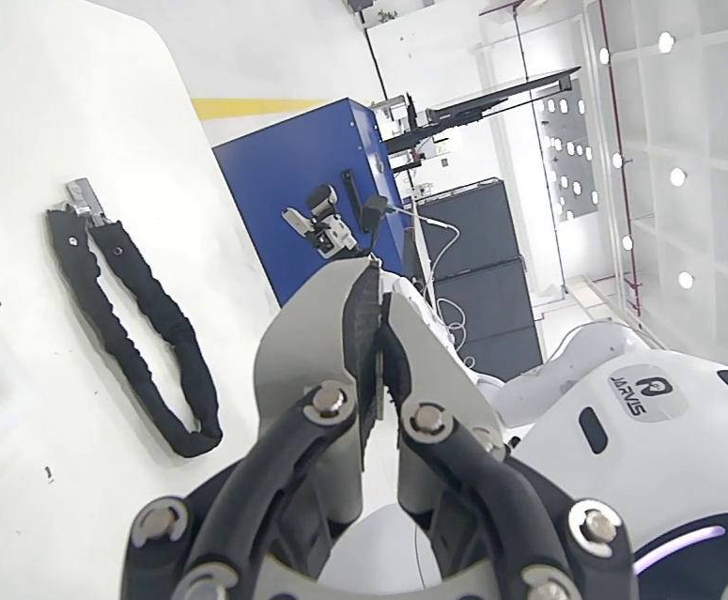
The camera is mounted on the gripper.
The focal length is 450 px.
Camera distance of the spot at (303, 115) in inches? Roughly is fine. 36 inches.
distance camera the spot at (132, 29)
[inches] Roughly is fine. 23 inches.
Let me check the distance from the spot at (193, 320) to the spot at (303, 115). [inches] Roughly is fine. 22 inches.
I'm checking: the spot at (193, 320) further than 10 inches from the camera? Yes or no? Yes.
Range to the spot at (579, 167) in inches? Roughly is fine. 251 inches.
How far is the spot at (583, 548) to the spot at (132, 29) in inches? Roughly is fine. 29 inches.
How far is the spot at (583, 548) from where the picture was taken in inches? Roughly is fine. 3 inches.
